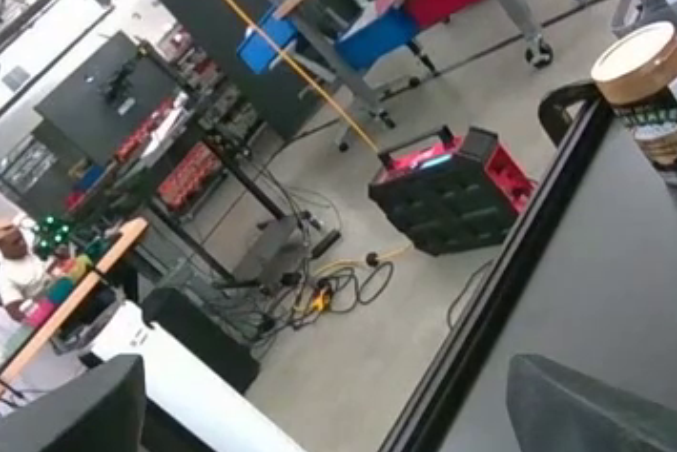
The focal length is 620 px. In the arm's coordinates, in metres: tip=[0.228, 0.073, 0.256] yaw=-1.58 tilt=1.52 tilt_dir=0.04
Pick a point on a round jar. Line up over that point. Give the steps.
Round jar: pixel (651, 81)
Spot straight below the gripper: below the picture
Gap right in the picture ~ 0.195 m
Gap up in the picture ~ 0.346 m
Picture right, in the arm's axes = (cos(yaw), sin(yaw)) = (cos(-1.58), sin(-1.58)) = (-0.009, -1.000)
Picture up, in the arm's axes = (-sin(yaw), cos(yaw)) = (1.000, -0.009)
Move = gap right * picture right + gap up * picture up = 0.195 * (-0.009, -1.000) + 0.346 * (1.000, -0.009) = (0.344, -0.198) m
Goal = tip + move = (0.228, 0.073) + (0.344, -0.198) = (0.572, -0.125) m
Distance to move = sqrt(0.344**2 + (-0.198)**2) = 0.397 m
Lined up before moving (within 0.02 m)? 0.397 >= 0.02, so no
